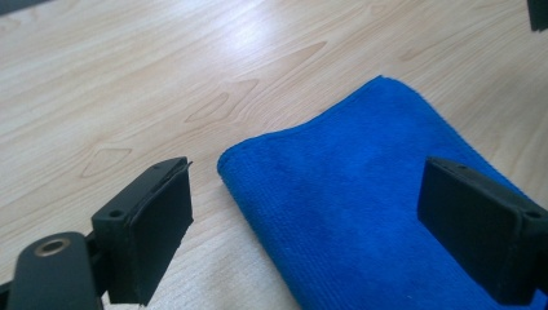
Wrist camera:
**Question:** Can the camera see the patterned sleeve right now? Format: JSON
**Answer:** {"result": false}

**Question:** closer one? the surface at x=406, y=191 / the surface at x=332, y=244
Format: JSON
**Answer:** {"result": "surface at x=332, y=244"}

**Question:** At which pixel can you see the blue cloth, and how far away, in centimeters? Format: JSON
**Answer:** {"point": [362, 194], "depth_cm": 15.9}

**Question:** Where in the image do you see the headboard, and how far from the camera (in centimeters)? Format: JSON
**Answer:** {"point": null, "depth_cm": null}

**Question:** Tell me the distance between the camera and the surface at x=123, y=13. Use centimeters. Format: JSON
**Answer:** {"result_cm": 24.3}

